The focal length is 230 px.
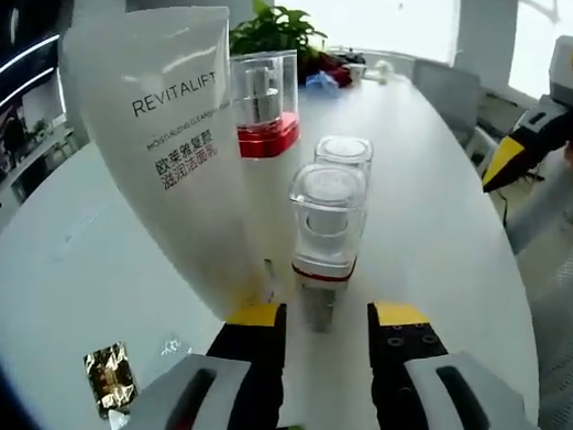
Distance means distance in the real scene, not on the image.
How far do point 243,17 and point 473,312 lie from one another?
256.4cm

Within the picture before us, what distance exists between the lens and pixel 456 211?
0.234 m

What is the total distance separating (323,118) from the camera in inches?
19.31

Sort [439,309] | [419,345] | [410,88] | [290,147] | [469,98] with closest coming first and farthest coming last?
[419,345] → [290,147] → [439,309] → [410,88] → [469,98]

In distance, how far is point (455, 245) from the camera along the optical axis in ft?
0.644

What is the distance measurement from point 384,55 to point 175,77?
2109 mm

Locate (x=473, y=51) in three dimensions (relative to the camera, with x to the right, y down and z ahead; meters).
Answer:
(1.576, -1.446, 1.143)

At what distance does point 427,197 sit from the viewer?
25.9 centimetres

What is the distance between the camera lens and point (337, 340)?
0.487 ft

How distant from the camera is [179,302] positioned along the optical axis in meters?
0.179

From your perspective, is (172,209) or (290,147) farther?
(290,147)

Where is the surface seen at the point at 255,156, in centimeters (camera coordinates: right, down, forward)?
(-1.5, -2.7, 10.5)

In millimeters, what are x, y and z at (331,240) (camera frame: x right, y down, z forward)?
(17, 10, 87)

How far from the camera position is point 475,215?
22.5 cm

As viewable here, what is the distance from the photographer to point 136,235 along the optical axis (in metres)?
0.243

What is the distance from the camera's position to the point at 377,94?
0.711m

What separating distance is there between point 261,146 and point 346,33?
2.189 meters

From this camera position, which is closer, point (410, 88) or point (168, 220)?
point (168, 220)

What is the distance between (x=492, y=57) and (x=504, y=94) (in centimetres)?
37.9

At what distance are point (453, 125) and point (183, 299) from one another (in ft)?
5.096

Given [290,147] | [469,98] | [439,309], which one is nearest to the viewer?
[290,147]

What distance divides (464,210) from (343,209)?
0.840ft

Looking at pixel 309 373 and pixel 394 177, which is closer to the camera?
pixel 309 373
